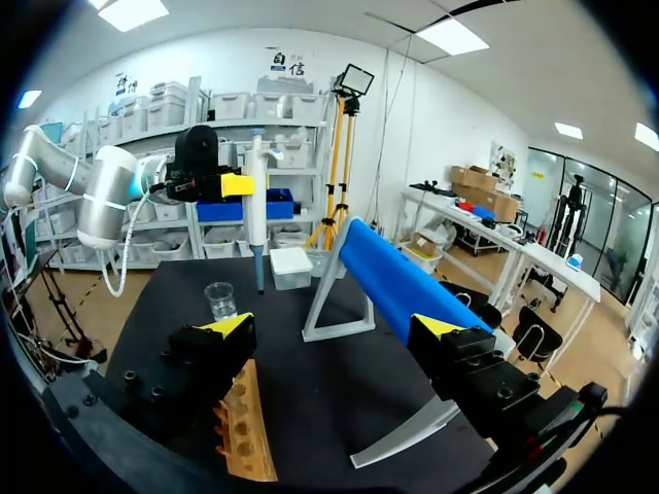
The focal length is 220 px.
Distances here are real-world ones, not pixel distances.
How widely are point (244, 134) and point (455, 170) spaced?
277.8 cm

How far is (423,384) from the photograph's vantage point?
32.4 cm

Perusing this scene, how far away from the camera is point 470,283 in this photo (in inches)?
80.79

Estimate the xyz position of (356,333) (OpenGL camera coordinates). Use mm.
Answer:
(51, -209, -454)

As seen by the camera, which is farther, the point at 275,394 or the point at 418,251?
the point at 418,251

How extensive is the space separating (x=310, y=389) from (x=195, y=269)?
54.3cm

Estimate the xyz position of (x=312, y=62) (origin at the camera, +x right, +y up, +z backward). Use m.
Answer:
(-0.235, 1.940, -1.768)

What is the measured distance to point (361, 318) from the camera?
510mm

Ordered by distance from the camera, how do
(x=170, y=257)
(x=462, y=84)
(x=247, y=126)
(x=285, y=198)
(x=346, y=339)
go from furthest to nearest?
1. (x=462, y=84)
2. (x=285, y=198)
3. (x=247, y=126)
4. (x=170, y=257)
5. (x=346, y=339)

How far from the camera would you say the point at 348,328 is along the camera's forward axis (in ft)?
1.482

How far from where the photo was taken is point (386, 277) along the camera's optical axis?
0.781 feet

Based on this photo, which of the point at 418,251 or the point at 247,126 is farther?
the point at 418,251

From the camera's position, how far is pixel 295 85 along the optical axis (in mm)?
1832

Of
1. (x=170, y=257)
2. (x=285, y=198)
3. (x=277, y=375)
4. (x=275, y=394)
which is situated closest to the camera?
(x=275, y=394)

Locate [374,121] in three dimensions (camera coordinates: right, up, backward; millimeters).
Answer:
(474, 1400, -2267)

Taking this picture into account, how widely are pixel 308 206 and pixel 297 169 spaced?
73.0 centimetres

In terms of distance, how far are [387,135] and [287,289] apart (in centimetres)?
243.5

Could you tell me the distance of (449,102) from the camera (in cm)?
242.9

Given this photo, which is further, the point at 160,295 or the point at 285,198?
the point at 285,198

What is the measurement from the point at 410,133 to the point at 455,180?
3.234 ft

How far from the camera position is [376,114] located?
7.340 feet

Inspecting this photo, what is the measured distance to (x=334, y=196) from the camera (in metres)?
2.391

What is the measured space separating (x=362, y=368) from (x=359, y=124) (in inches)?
96.90
